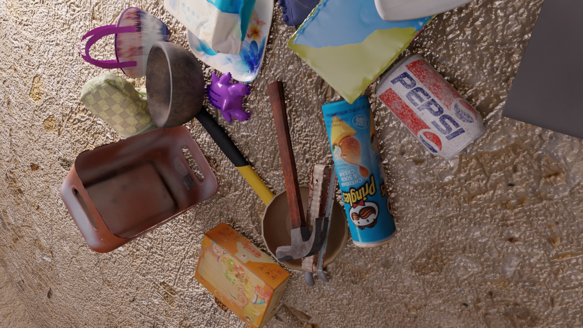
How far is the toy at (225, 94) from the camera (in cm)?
78.0
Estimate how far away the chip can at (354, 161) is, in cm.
65.0
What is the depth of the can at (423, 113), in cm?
55.7
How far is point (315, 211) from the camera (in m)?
0.667
